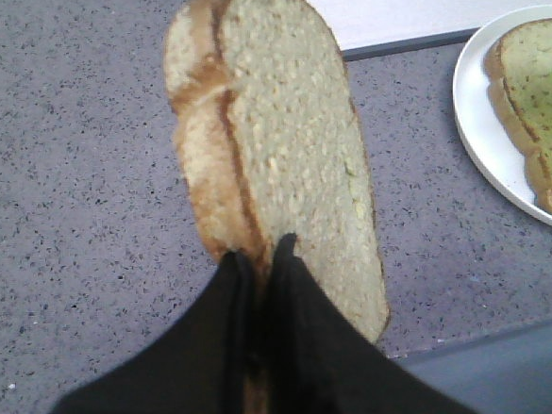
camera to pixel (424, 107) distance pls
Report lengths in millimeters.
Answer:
Roughly 320mm.
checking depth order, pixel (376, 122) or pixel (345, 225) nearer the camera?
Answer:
Pixel (345, 225).
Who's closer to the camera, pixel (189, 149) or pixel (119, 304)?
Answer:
Pixel (189, 149).
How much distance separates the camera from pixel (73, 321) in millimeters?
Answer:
Roughly 258mm.
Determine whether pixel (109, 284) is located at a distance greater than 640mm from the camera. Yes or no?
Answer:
No.
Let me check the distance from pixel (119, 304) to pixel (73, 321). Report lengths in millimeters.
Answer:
Roughly 26mm.
